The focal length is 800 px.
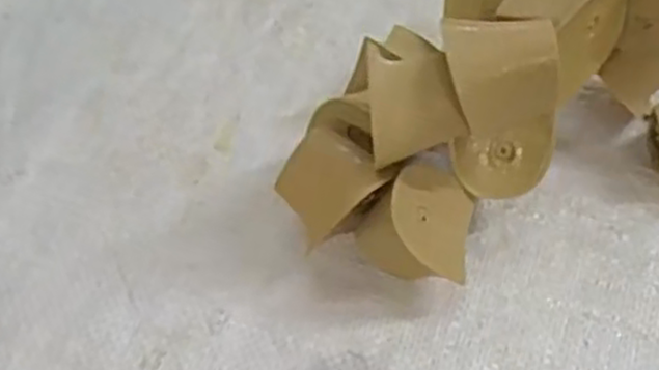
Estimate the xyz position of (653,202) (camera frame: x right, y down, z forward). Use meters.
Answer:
(0.149, 0.008, 0.356)

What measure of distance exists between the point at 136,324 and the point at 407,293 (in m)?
0.12

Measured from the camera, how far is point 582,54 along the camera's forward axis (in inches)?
12.75

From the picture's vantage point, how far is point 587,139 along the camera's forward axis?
1.239 feet

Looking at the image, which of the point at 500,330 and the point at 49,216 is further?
the point at 49,216

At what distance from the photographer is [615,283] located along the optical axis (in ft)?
1.10

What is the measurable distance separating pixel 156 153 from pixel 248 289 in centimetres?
8.8

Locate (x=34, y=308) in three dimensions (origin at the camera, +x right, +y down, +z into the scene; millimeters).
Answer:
(-123, 53, 352)

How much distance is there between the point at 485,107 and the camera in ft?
0.96

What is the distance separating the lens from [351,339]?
1.095ft

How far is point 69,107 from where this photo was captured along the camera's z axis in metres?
0.41

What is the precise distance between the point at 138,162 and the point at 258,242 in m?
0.07

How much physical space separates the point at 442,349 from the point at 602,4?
15.4cm

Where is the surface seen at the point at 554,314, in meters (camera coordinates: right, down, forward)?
(0.096, 0.055, 0.331)

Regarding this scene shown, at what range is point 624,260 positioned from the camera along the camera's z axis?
0.34 meters

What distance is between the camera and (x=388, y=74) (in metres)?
0.29

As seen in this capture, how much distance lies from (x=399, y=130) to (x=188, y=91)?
0.15 metres

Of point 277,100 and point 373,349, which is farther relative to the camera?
point 277,100

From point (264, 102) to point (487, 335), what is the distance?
164mm

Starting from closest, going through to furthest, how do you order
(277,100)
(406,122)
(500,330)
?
1. (406,122)
2. (500,330)
3. (277,100)

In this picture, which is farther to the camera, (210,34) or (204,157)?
(210,34)

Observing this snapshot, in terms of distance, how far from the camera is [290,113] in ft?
1.33

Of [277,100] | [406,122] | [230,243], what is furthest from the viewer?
[277,100]
